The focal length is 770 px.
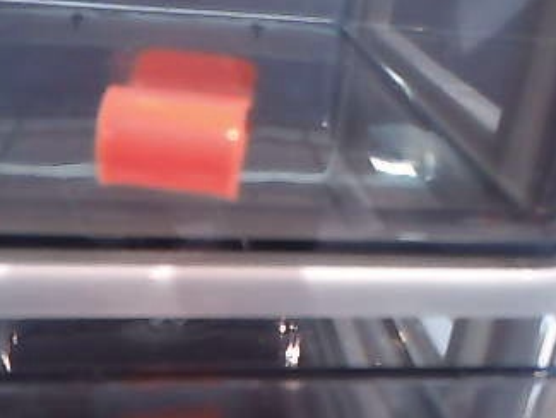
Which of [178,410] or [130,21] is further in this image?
[178,410]

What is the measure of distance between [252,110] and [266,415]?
0.154ft

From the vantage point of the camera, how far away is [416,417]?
0.12 metres

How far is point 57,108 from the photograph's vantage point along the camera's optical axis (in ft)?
0.30

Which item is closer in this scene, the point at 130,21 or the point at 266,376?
the point at 130,21

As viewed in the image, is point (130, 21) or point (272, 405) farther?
point (272, 405)

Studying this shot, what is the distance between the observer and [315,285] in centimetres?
10.5

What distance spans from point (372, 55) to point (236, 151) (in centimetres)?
2.4

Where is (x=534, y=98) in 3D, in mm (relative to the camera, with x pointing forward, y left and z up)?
(107, -35, 15)

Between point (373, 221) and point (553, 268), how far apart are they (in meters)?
0.03

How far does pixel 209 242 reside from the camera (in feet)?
0.34

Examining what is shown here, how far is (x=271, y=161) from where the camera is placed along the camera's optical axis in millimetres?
101

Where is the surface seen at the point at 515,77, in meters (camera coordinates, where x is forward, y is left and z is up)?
(0.105, -0.031, 0.017)

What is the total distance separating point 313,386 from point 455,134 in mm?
42

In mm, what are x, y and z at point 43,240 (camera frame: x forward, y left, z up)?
(99, 30, -4)

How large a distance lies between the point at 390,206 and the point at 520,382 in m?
0.04

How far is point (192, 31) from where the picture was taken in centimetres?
9.3

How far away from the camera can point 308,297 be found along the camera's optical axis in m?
0.11

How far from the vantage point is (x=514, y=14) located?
100 mm

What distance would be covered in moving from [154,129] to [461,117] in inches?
1.71

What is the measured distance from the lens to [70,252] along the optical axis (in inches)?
3.94
